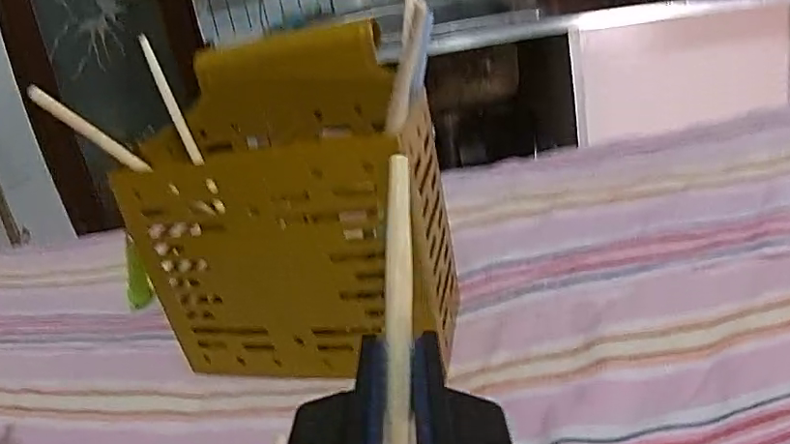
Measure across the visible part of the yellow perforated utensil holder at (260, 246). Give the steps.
Real size ≈ 18.2 cm
Edge pixels: (250, 44), (313, 376)
Size in pixels = √((313 - 250)² + (376 - 44)²) = 338 px
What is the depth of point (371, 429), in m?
0.088
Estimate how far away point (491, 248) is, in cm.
37.3
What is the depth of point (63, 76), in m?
1.570
